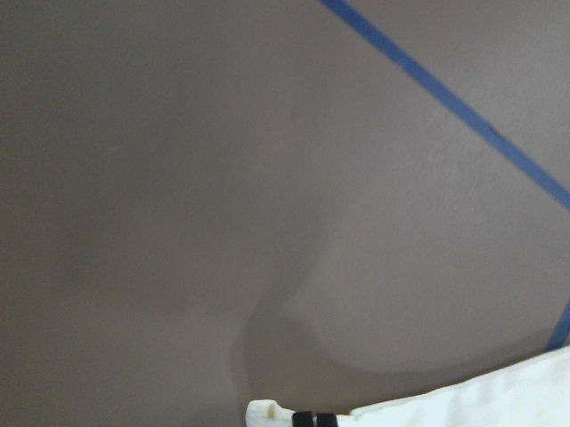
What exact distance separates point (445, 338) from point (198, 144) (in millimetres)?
168

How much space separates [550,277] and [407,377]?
0.107 meters

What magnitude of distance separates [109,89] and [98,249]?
0.267 ft

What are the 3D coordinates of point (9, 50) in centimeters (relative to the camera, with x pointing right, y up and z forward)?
(-13.6, 8.2, 20.3)

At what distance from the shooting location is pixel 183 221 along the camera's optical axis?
20.8cm

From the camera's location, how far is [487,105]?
25.3 centimetres

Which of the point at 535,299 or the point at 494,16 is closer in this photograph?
the point at 535,299

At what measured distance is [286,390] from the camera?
0.671 feet

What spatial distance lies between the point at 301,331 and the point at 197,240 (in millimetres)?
70

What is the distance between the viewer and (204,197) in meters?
0.211

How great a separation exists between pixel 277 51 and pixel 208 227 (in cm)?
10.6

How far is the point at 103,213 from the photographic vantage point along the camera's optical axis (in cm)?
20.1

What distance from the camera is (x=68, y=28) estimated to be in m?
0.210

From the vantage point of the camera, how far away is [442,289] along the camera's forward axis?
0.751 ft

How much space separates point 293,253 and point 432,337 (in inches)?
3.48

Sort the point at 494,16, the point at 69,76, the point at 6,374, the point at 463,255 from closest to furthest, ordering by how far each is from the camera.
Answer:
the point at 6,374
the point at 69,76
the point at 463,255
the point at 494,16

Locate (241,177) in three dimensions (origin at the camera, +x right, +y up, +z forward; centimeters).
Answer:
(-2.3, 2.0, 21.7)

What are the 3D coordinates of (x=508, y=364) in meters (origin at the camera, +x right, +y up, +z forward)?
(0.124, -0.083, 0.230)

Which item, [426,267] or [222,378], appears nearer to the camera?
[222,378]

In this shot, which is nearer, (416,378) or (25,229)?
(25,229)

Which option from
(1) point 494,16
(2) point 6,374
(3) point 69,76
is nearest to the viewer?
(2) point 6,374

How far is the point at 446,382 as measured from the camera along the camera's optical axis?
0.222 m

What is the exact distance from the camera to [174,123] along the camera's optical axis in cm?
21.4
